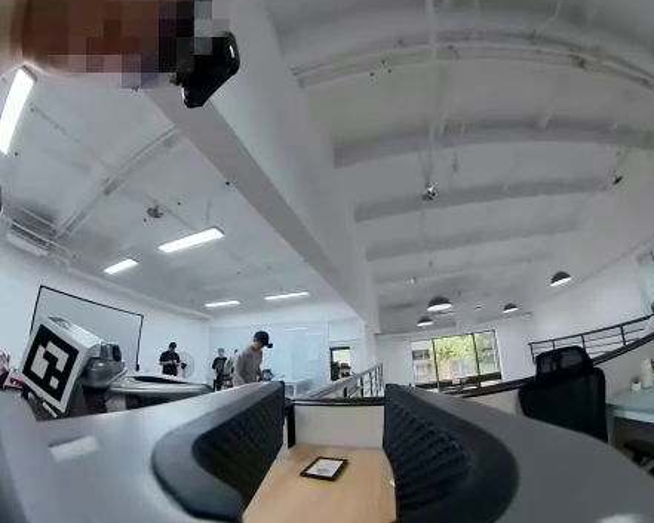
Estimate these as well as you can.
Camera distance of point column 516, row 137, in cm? It's roughly 220.8cm from the lens.
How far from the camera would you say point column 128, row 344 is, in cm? About 196.5cm.
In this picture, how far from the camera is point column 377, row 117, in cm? Estimated at 240.8cm.
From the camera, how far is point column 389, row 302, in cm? Point column 389, row 302 sits about 717.7cm away.
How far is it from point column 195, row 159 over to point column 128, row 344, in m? Around 2.469m, point to point.
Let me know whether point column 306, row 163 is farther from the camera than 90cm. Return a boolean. True
